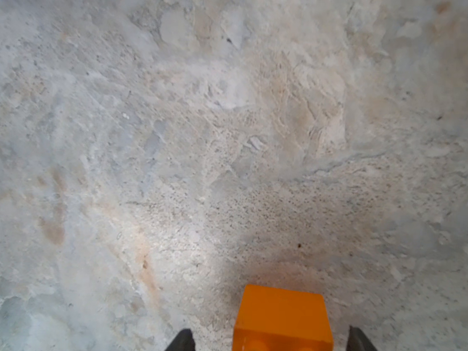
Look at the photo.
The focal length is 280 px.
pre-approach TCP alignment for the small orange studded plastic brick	0.5 centimetres to the right, then 0.6 centimetres up.
